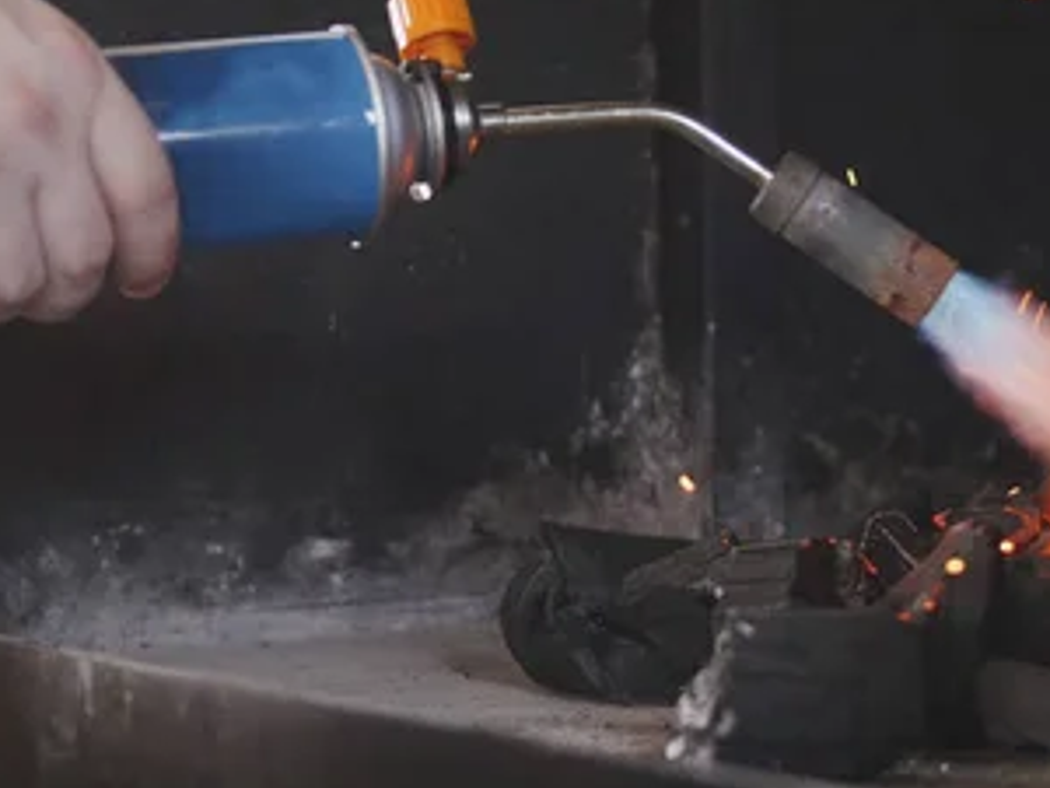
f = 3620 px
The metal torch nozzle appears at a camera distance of 1.30 metres.
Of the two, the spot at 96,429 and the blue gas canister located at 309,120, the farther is the spot at 96,429.
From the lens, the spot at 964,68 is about 1.63 metres away.
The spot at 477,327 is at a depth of 1.56 metres.
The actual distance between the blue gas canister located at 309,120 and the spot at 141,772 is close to 0.26 metres.
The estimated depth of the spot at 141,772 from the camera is 1.31 metres.
